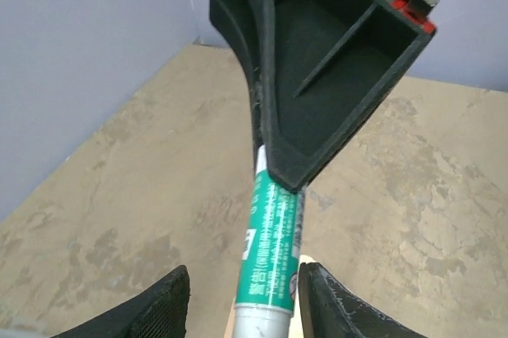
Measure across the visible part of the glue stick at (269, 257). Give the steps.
Physical size ≈ 1.9 cm
Endpoints: (243, 254), (298, 262)
Size in the image = √((298 − 243)² + (262 − 254)²) = 56 px
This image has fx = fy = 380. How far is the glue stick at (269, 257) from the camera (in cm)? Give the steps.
Depth = focal length × physical size / size in the image = 380 × 1.9 / 56 = 12.9 cm
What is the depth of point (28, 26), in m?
0.542
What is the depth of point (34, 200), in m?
0.595
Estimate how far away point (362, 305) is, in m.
0.100
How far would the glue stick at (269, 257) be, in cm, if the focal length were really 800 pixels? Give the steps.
Depth = focal length × physical size / size in the image = 800 × 1.9 / 56 = 27.1 cm
